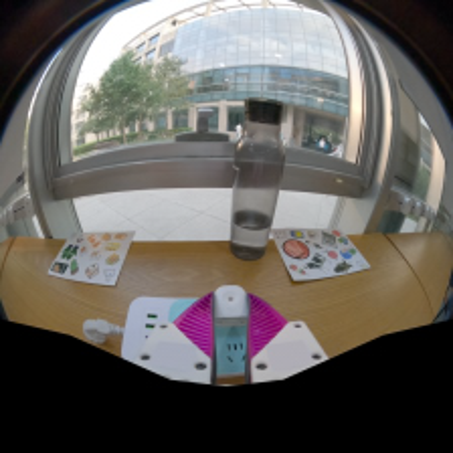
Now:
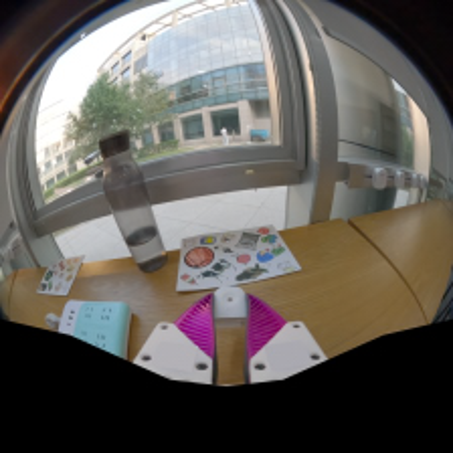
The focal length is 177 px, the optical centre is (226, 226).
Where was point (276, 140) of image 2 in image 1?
[350, 158]
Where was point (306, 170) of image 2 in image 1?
[369, 189]
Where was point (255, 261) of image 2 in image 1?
[342, 258]
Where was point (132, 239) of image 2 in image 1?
[252, 221]
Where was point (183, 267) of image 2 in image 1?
[286, 258]
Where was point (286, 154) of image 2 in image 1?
[357, 172]
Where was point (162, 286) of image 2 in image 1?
[272, 275]
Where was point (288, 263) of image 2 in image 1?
[362, 262]
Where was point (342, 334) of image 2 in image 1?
[399, 313]
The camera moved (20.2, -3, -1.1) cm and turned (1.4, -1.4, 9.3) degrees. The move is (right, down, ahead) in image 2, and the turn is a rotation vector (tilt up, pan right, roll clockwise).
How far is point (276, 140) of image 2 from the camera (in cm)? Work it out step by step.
Same point in image 1: (350, 158)
Lens distortion: too large to triangulate
Depth by eye: about 38.2 cm
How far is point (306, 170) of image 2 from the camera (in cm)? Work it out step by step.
Same point in image 1: (369, 189)
Lens distortion: too large to triangulate
Depth by eye: about 36.9 cm
